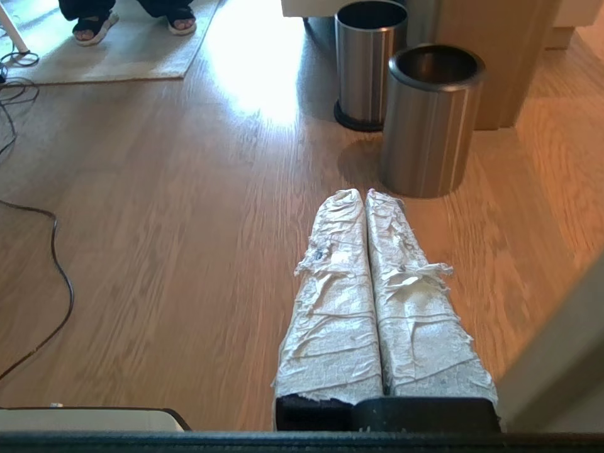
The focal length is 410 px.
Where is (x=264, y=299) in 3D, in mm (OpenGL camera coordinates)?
(-80, -156, -875)

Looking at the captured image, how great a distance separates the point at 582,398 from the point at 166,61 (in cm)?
166.8

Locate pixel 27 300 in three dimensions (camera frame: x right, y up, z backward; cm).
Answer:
(-60.6, -16.4, -93.1)

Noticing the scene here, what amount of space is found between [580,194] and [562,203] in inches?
2.50

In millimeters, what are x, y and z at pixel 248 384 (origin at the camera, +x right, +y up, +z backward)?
(-100, -293, -759)

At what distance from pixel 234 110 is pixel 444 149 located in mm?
731

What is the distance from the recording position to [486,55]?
1003 millimetres

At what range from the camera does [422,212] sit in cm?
99.3

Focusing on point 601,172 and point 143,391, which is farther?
point 601,172

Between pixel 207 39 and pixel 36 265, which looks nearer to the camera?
pixel 36 265

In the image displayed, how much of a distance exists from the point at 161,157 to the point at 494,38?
3.153ft

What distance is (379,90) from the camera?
1.139m

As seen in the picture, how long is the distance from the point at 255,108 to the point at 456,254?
0.811 metres

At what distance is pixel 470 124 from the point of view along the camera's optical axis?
2.974 ft

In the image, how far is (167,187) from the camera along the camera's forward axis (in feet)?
3.723

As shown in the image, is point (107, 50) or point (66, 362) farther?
point (107, 50)

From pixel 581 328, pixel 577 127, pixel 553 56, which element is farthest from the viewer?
pixel 553 56

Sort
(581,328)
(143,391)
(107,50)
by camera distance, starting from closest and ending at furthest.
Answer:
(581,328) < (143,391) < (107,50)

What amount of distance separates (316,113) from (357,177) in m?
0.329

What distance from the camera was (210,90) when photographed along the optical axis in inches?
57.25

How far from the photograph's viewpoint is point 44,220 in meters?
1.094

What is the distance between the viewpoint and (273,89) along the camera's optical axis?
1.429 metres

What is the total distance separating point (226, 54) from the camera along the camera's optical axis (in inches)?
63.69
